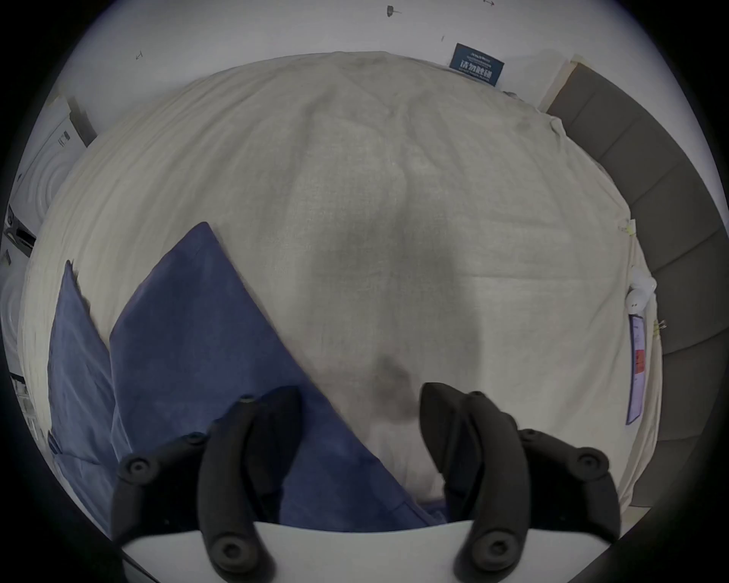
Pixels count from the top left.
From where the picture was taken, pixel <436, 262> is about 13.2cm away.
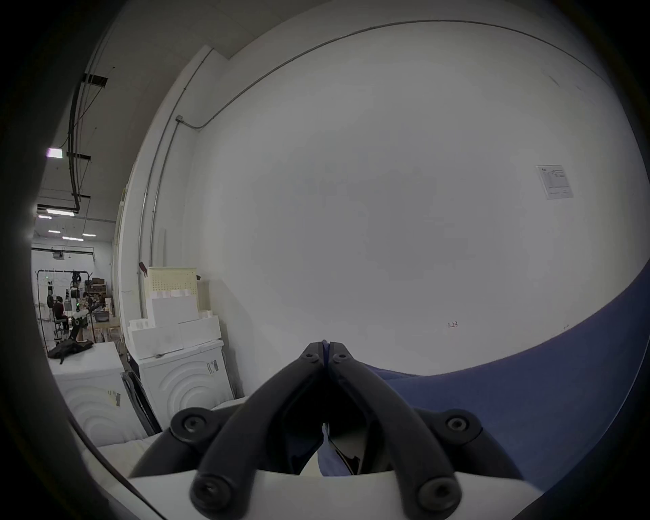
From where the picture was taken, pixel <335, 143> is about 85.8cm away.
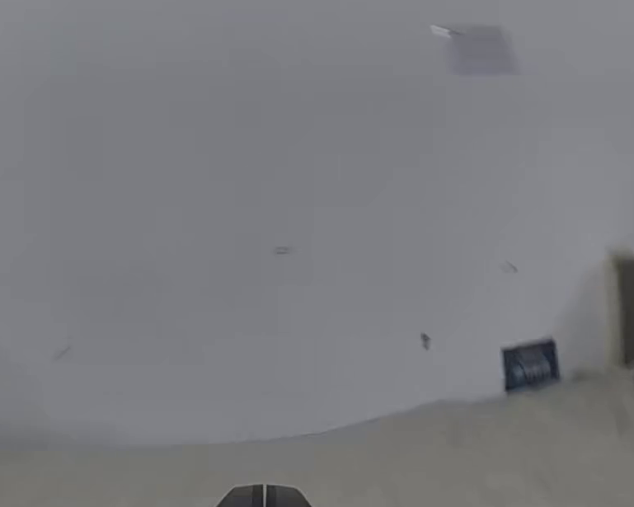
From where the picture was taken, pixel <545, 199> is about 123.1cm away.
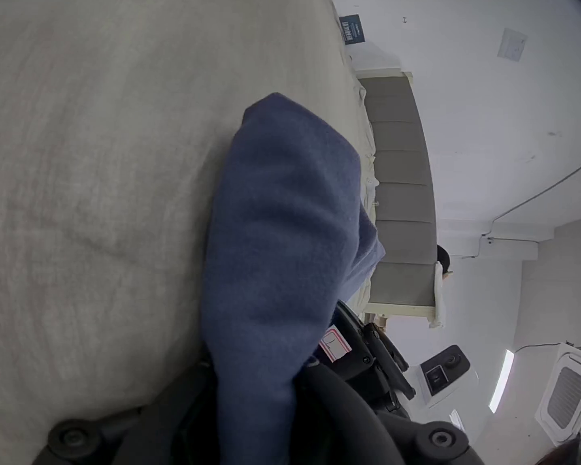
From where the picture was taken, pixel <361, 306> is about 79.8cm away.
